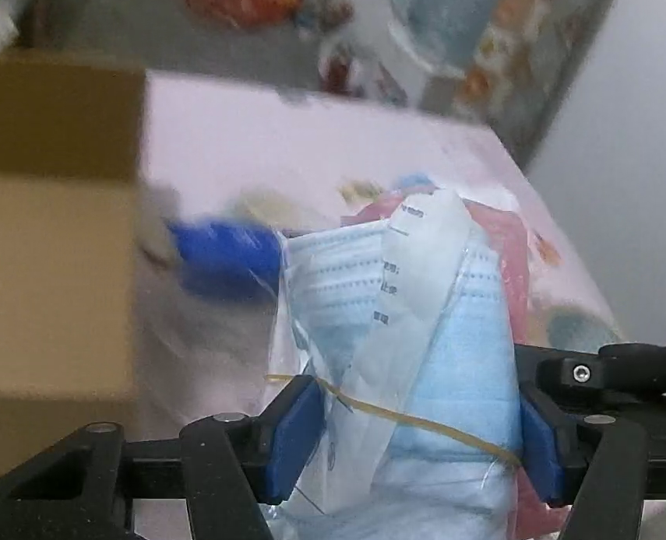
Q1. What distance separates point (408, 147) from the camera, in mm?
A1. 674

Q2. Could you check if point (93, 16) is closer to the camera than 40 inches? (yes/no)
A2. No

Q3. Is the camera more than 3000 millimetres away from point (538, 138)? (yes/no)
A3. No

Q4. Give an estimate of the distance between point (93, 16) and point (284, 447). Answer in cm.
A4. 220.3

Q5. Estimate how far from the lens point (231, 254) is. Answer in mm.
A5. 338

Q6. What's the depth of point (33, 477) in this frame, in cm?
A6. 8.0

